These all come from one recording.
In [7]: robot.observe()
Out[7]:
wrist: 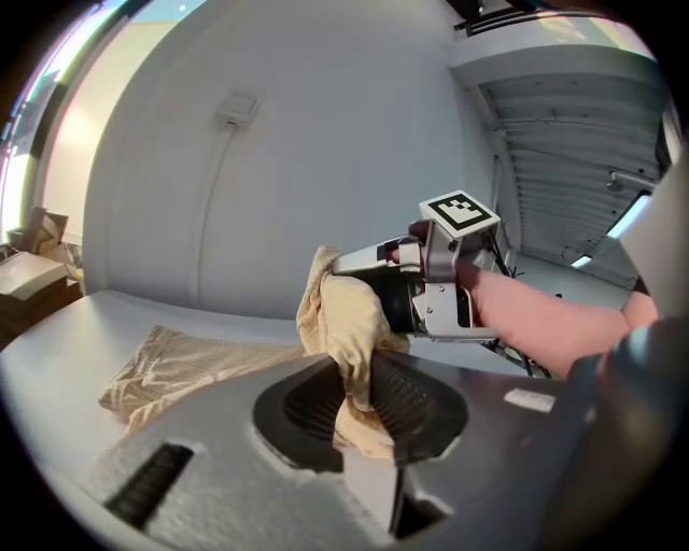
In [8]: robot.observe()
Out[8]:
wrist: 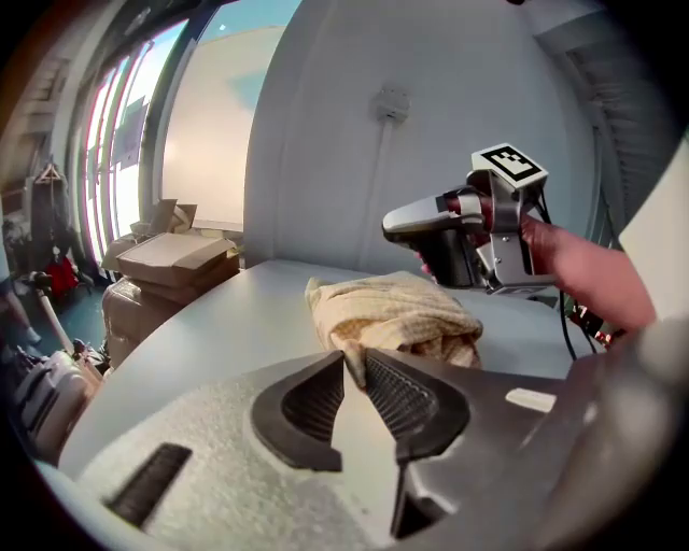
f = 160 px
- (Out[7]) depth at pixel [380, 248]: 173 mm
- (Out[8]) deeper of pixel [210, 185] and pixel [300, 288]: pixel [210, 185]
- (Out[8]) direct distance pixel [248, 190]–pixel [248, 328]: 385 mm
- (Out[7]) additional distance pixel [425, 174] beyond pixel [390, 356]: 547 mm
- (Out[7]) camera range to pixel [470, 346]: 421 mm
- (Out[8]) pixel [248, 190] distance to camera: 382 mm
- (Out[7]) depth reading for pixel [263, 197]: 368 mm
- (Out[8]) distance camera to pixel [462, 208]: 134 mm
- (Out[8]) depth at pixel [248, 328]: 203 mm
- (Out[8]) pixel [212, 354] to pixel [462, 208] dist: 315 mm
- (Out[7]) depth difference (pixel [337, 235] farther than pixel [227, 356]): 283 mm
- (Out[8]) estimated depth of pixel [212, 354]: 148 mm
